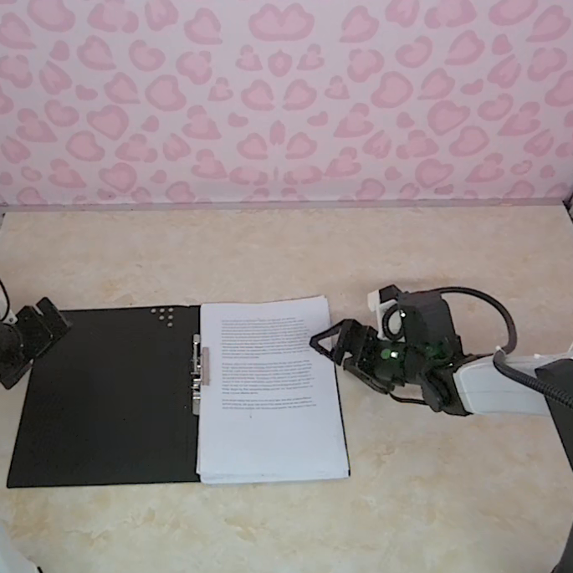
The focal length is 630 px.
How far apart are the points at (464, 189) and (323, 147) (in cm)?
31.1
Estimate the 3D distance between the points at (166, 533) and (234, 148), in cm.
66.7
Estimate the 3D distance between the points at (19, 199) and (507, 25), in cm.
94.4
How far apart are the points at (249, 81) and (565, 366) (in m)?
0.704
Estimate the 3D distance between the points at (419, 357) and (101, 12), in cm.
69.8
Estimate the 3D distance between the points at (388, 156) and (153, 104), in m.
0.449
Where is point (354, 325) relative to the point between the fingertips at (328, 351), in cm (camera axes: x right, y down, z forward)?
2.6, -4.9, -8.3
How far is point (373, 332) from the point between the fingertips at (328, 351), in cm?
10.7
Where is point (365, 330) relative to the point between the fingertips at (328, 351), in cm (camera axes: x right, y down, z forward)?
4.0, -4.3, -9.3
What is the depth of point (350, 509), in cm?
86.5
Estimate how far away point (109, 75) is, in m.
1.050
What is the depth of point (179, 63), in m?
1.039
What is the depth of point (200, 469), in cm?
88.8
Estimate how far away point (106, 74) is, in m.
1.048
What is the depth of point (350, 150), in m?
1.171
